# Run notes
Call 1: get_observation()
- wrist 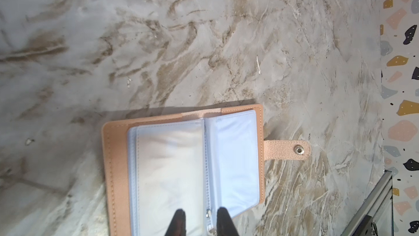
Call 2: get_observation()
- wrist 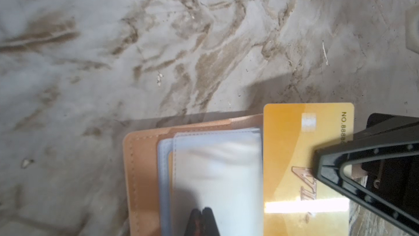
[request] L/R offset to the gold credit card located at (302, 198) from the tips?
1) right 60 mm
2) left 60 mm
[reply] 1
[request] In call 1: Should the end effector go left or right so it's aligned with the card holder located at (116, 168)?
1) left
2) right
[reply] 1
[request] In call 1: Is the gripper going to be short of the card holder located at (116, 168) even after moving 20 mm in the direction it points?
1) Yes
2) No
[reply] 1
